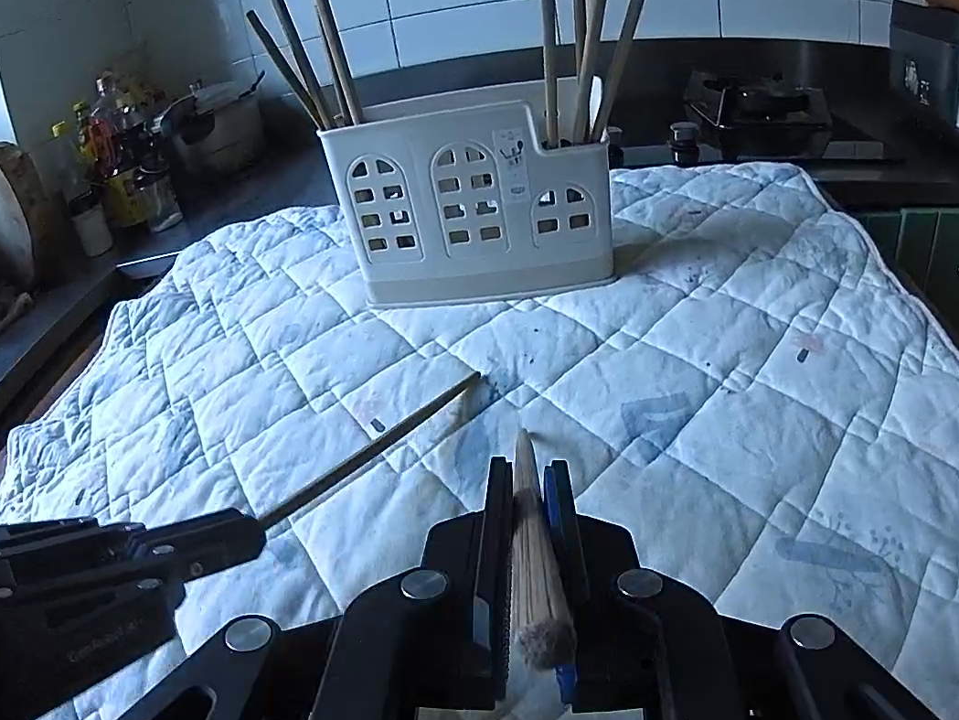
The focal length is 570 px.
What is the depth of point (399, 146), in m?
0.349
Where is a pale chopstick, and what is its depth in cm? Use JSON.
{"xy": [611, 86], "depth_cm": 31.9}
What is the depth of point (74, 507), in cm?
27.3
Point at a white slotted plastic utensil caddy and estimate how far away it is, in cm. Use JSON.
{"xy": [458, 206], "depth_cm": 37.7}
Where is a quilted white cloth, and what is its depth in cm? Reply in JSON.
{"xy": [793, 445], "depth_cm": 25.7}
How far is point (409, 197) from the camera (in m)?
0.372
